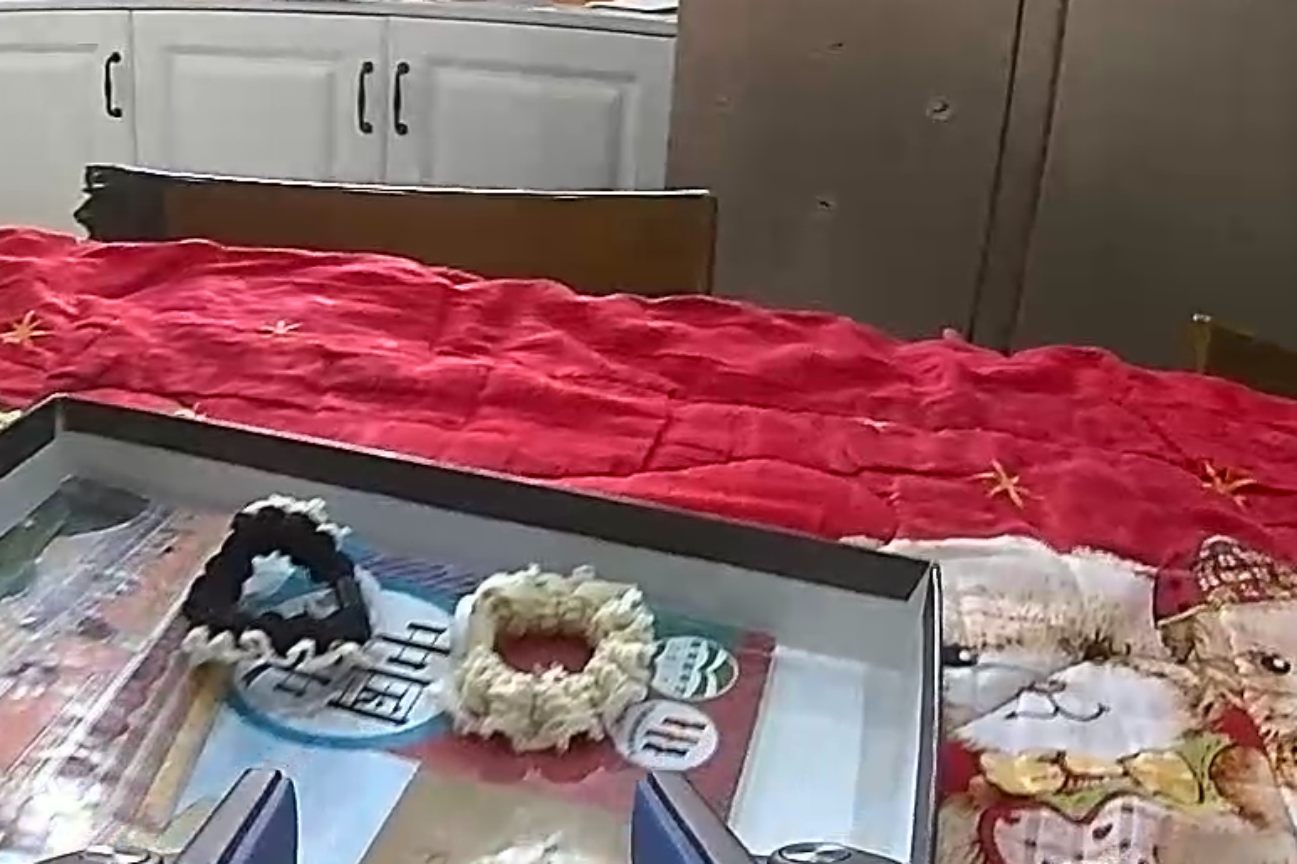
Query: Across, is the cream scrunchie at (509, 707) bigger than 2 cm? Answer yes or no.
Result: Yes
Query: What distance is the black scrunchie at (267, 532) from the camera at?
Result: From the viewpoint of this photo, the black scrunchie at (267, 532) is 38.4 cm away.
